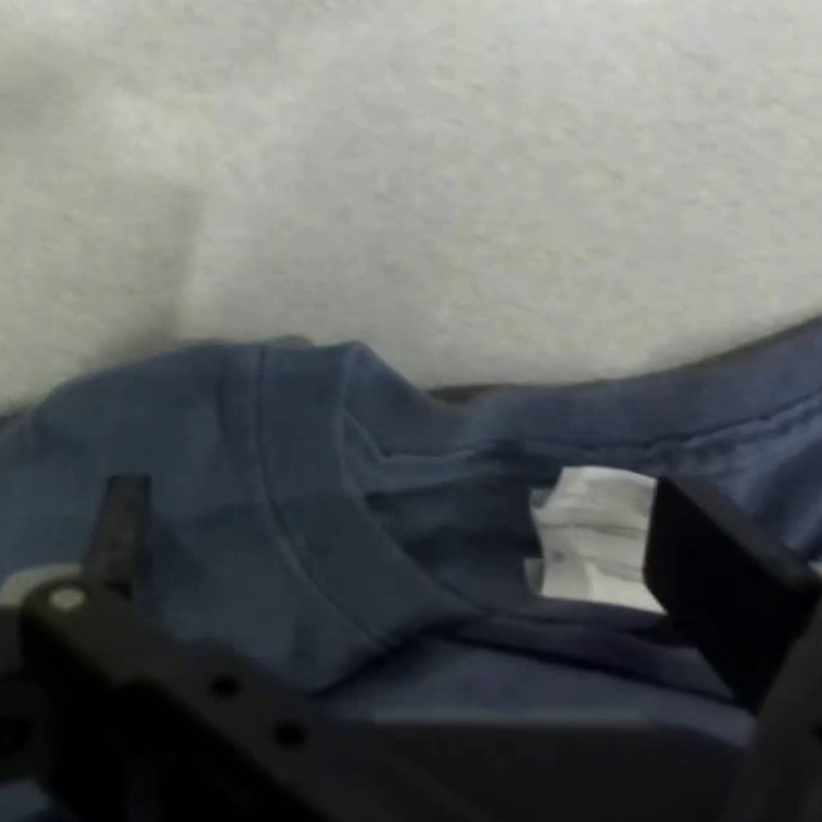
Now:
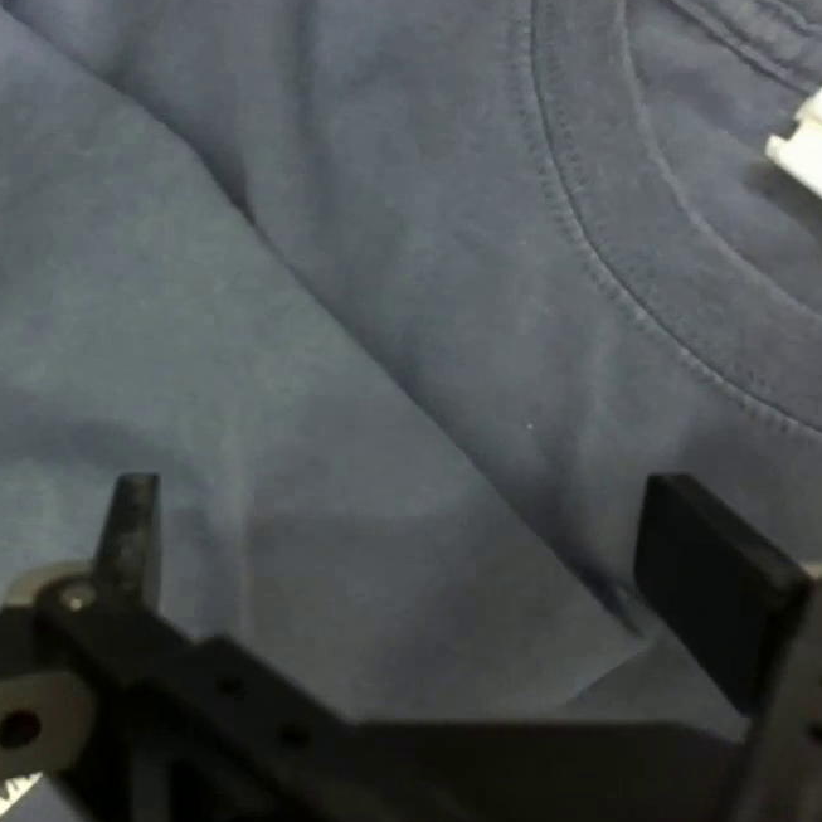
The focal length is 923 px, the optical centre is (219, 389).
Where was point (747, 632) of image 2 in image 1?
on the gripper
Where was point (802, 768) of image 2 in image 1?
on the gripper
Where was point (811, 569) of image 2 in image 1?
on the gripper
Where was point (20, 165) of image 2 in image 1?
out of view
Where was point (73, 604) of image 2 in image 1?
on the gripper
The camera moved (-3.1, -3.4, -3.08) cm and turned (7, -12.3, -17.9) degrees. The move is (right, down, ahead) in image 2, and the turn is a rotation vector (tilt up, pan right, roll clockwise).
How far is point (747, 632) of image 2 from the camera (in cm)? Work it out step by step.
Same point in image 1: it moves with the camera, so can't triangulate
Depth ~ 12.8 cm
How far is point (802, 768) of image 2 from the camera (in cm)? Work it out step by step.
Same point in image 1: it moves with the camera, so can't triangulate
Depth ~ 7.9 cm
